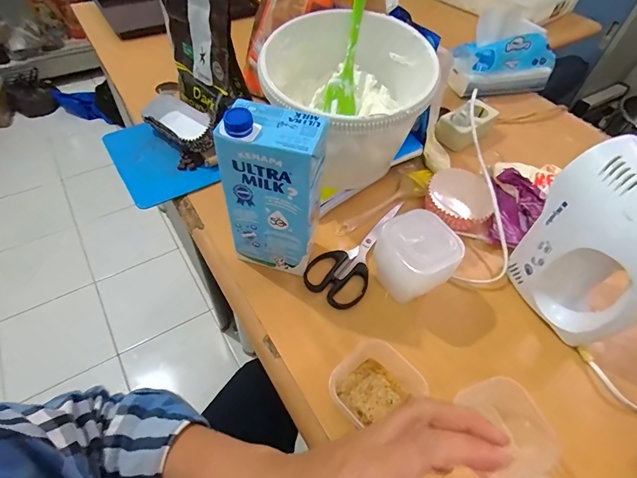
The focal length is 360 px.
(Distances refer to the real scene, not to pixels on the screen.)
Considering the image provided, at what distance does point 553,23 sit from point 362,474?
1253 mm

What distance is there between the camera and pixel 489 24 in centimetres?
69.4

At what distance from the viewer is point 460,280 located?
46.5cm

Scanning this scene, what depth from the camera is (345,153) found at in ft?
1.40

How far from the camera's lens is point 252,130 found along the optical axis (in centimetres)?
32.2

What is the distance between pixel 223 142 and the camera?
1.062 feet

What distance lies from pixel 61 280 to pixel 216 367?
2.745 ft

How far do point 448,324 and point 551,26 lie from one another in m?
1.02

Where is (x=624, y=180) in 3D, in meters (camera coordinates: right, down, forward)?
(0.272, -0.053, 0.334)

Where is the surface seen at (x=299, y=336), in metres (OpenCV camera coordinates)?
(-0.023, 0.112, 0.418)

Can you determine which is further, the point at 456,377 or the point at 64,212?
the point at 64,212

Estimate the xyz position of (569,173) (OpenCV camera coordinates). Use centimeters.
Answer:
(24.8, -6.5, 36.8)

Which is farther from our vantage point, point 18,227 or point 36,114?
point 36,114

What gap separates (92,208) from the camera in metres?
1.38

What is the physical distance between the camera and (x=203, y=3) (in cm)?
46.8

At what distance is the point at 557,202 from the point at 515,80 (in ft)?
1.58

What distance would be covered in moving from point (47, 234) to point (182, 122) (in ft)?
3.43

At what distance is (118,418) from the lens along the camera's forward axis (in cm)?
28.3

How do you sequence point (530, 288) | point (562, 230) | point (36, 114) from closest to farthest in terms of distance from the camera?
point (562, 230) → point (530, 288) → point (36, 114)

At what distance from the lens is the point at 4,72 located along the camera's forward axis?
1.68 meters

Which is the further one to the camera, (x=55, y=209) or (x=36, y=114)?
(x=36, y=114)

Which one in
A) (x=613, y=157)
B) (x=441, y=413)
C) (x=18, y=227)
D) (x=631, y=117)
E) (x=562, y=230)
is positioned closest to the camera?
(x=441, y=413)

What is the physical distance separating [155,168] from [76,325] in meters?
0.89
